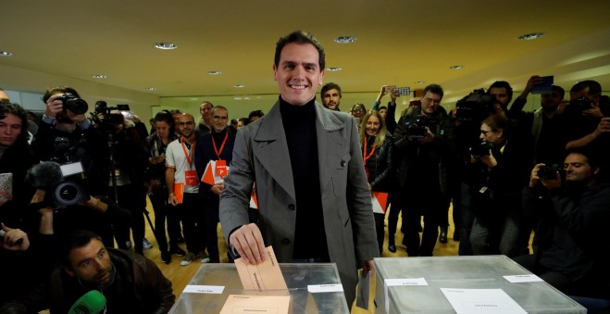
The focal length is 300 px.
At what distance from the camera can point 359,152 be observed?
3.64 feet

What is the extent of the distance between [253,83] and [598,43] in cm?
656

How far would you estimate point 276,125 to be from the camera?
1010 mm

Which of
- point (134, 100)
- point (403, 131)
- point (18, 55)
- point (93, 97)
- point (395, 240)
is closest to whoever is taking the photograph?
point (403, 131)

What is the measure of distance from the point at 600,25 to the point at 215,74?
607 cm

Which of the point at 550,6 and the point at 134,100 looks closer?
the point at 550,6

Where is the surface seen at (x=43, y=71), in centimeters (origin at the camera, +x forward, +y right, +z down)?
(595, -516, -168)

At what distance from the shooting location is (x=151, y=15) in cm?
293

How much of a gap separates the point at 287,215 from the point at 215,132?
201cm

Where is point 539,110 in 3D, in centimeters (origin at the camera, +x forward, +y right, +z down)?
(305, 237, -47)

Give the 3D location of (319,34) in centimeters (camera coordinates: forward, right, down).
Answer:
(360, 18, -146)

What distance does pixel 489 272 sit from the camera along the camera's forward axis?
779 mm

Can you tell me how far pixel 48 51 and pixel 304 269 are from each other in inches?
212

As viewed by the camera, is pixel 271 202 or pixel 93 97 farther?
pixel 93 97

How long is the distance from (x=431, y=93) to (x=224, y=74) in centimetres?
490

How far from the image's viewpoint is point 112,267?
153cm

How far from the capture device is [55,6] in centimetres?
265

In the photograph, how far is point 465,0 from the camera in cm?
263

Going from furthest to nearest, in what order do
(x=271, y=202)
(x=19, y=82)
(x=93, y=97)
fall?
(x=93, y=97) > (x=19, y=82) > (x=271, y=202)

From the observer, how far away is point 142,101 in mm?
10404

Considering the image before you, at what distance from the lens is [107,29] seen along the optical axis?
3327 mm

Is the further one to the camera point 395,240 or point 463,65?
point 463,65

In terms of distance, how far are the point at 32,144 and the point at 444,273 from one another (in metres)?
2.58
